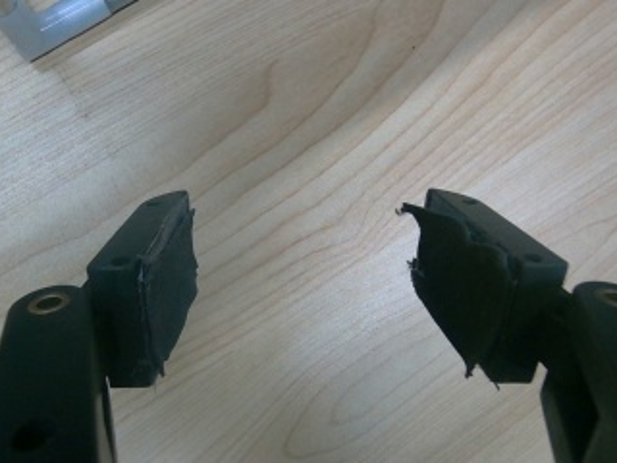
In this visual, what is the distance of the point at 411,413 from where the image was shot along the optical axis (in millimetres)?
169

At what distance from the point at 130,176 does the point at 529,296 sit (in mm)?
134

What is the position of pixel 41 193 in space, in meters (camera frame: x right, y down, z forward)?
(-0.098, -0.014, 0.146)

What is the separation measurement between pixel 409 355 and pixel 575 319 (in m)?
0.103

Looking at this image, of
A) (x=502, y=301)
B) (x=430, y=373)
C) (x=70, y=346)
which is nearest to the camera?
(x=70, y=346)

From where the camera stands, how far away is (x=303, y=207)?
0.165 meters

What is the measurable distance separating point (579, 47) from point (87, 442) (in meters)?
0.231

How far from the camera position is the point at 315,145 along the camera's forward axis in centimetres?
16.7

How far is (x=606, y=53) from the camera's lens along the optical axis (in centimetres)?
19.4

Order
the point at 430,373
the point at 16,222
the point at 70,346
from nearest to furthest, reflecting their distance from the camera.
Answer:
the point at 70,346 < the point at 16,222 < the point at 430,373

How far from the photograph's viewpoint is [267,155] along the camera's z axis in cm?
16.3

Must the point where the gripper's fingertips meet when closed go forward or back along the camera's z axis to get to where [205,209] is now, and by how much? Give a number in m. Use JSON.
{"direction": "forward", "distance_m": 0.050}

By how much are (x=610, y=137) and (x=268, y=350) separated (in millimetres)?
174

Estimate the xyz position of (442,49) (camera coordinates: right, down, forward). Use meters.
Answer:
(0.056, -0.077, 0.179)

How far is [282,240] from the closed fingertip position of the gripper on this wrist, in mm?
56

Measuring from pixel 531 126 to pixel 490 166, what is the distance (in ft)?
0.087

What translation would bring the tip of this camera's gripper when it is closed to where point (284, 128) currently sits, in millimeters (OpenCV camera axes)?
(-7, -36, 57)

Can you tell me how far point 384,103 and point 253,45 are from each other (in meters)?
0.058

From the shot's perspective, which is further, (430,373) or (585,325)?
(430,373)

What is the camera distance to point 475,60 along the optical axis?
0.597 ft

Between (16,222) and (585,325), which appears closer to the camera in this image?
(585,325)

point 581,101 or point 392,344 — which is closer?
point 392,344

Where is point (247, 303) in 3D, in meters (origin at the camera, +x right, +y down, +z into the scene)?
(-0.023, 0.028, 0.159)

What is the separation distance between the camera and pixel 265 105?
16.4 centimetres

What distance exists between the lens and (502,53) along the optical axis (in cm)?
18.5

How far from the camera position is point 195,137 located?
0.158 m

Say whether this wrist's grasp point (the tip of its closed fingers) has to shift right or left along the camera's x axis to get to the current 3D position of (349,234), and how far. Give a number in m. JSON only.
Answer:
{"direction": "right", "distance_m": 0.019}
